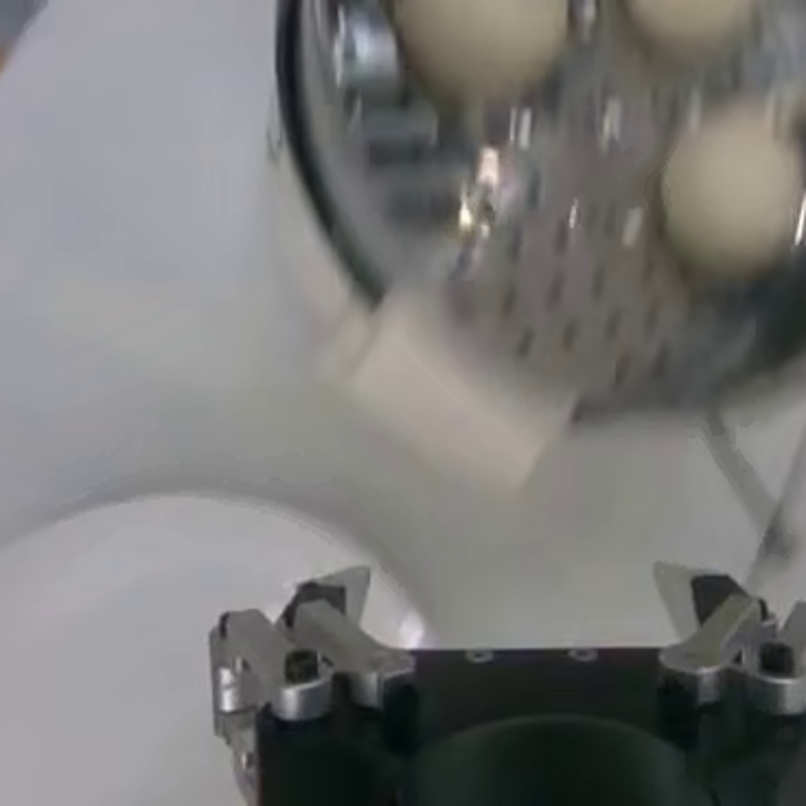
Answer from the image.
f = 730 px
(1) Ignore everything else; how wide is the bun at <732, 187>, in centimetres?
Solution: 7.0 centimetres.
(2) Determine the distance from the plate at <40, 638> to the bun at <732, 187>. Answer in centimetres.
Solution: 41.7 centimetres.
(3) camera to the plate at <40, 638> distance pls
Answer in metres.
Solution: 0.381 metres.
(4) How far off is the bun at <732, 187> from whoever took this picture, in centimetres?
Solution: 33.2 centimetres.
